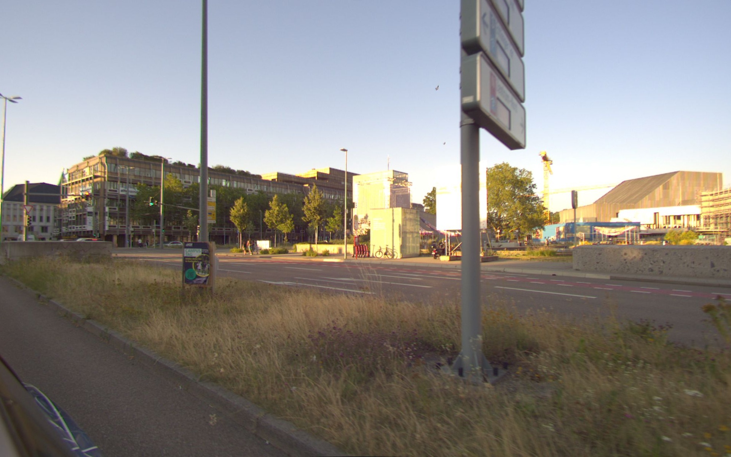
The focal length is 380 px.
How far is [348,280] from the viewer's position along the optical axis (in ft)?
45.3

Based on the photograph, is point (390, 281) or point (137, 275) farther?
point (390, 281)

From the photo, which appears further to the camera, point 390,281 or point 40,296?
point 390,281

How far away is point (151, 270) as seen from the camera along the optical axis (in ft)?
42.4

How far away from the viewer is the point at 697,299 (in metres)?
10.4

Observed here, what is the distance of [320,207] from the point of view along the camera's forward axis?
37242 mm

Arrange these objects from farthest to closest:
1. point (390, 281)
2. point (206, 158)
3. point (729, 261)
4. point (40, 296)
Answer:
point (729, 261) > point (390, 281) > point (40, 296) > point (206, 158)

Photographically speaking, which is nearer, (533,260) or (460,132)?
(460,132)

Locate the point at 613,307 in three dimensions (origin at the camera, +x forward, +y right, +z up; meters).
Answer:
(8.34, 5.58, -1.72)

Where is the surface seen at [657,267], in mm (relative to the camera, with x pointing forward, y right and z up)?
(18479, 14478, -1913)

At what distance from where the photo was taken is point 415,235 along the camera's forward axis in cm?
3351

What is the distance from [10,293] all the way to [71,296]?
3455mm

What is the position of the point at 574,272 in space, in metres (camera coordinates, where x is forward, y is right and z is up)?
(18.59, 10.52, -2.15)

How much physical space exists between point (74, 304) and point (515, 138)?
324 inches

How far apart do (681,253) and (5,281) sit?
27.4 m

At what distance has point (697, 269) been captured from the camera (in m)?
17.5

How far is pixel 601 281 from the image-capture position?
15668 millimetres

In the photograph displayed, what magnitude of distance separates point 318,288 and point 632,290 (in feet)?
33.3

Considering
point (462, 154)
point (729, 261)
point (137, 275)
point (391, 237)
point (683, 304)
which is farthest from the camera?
point (391, 237)

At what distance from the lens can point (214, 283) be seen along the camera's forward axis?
307 inches

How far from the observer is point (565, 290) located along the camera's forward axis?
1194 cm

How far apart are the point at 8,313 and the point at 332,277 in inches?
387

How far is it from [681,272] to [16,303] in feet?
81.1
